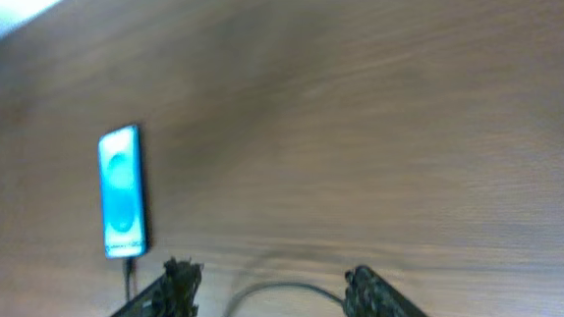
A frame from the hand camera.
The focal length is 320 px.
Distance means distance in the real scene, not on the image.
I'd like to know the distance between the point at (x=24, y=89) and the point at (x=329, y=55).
558 millimeters.
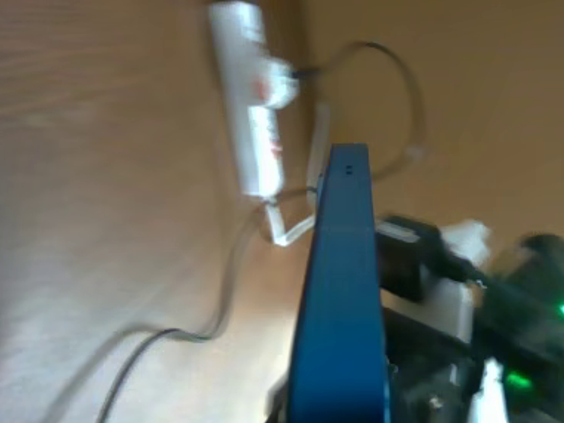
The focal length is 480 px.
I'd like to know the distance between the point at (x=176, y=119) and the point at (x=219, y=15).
144 millimeters.
